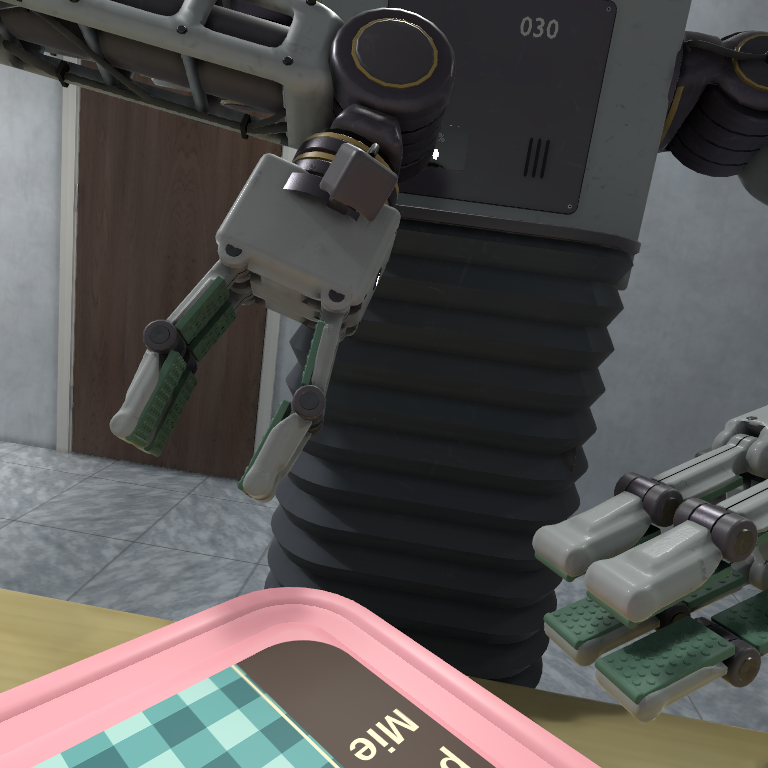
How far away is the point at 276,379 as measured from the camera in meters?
2.241

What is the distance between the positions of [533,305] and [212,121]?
0.276 metres

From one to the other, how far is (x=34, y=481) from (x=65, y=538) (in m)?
0.480

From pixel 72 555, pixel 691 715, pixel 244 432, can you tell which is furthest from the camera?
pixel 244 432

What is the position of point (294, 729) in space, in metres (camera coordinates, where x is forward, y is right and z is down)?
(0.128, -0.020, 0.079)

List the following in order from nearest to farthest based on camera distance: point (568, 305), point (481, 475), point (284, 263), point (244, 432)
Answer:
point (284, 263) → point (568, 305) → point (481, 475) → point (244, 432)

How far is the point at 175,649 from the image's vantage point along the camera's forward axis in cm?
15.1

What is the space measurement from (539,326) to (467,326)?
0.061 m

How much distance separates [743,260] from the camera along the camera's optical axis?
6.532ft

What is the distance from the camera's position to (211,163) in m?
2.101

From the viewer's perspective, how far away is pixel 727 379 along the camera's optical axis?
6.804 feet

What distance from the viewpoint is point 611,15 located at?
51.6 centimetres

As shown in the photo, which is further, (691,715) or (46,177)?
(46,177)

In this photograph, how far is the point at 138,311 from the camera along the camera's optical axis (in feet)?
7.344

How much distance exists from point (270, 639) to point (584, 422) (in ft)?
1.367

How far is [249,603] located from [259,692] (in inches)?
1.47

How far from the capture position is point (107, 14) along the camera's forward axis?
12.01 inches

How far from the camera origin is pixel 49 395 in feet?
7.710

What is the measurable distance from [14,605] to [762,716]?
1.722m

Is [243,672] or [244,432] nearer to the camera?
[243,672]

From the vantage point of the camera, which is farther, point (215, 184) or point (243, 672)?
point (215, 184)

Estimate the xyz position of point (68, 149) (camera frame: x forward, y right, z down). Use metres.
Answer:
(2.127, -1.192, -0.886)

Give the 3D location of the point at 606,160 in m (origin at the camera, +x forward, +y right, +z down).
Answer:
(0.541, 0.214, -0.215)
